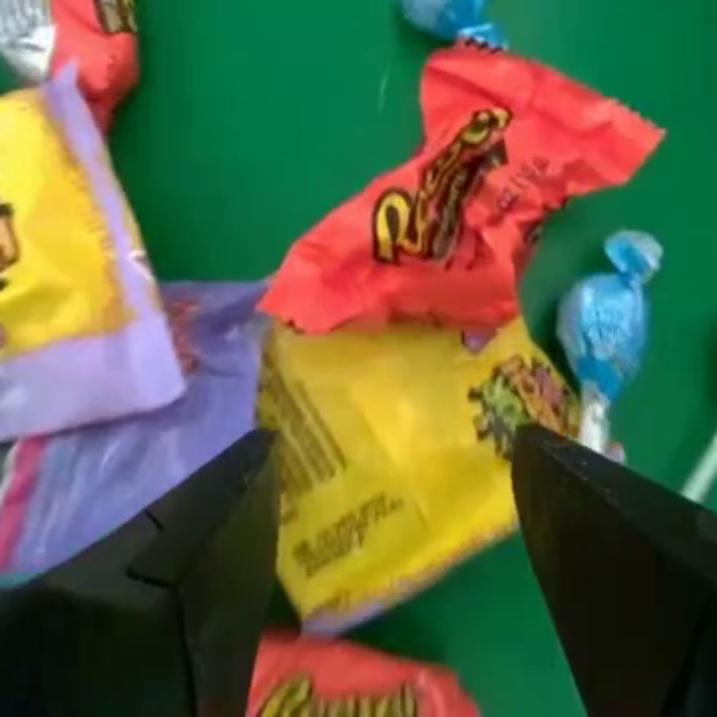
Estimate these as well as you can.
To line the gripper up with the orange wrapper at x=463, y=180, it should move 2cm to the right and 4cm up.
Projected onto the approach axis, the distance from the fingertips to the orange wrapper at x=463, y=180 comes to 4cm.
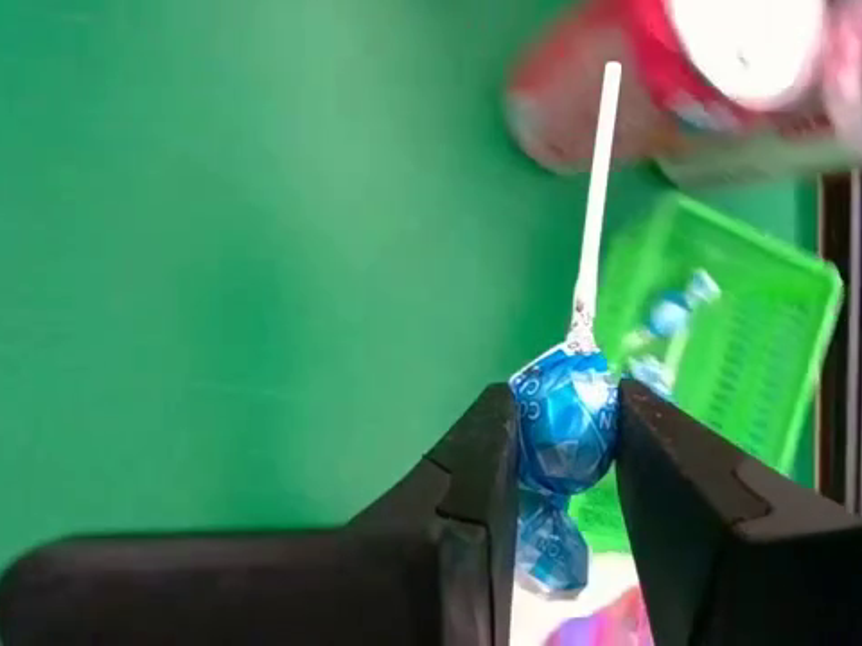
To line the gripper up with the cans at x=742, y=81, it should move 6cm to the right and 6cm up.
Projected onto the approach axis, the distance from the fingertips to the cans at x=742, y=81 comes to 9cm.
